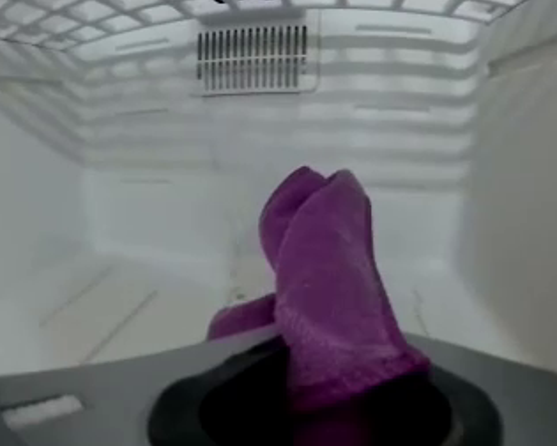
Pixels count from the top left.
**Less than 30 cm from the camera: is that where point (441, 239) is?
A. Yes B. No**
A

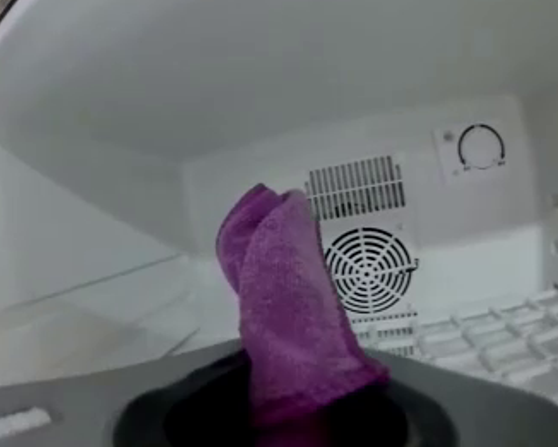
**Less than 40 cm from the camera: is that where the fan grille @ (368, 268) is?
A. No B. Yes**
B

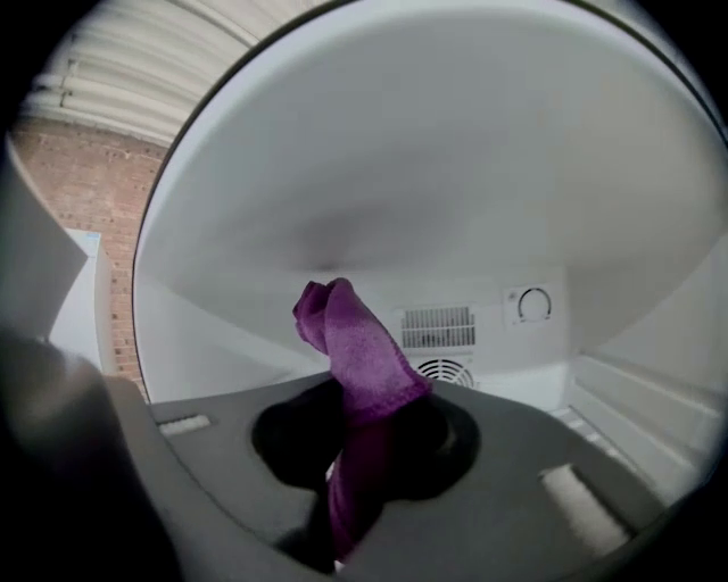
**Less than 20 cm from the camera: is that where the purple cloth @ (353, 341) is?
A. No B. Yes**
B

